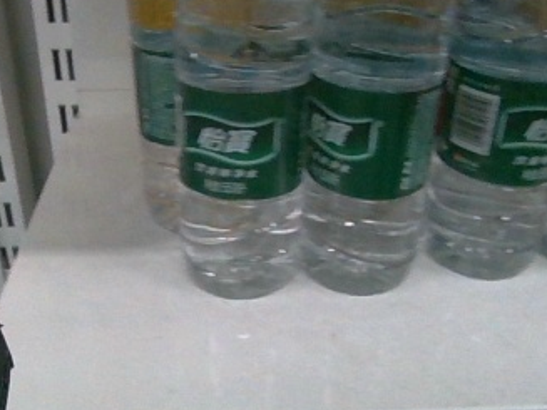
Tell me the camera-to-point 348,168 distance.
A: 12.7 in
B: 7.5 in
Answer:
A
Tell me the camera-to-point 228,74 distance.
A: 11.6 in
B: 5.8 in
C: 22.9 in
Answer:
A
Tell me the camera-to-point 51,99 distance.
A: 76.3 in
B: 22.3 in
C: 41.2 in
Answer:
B
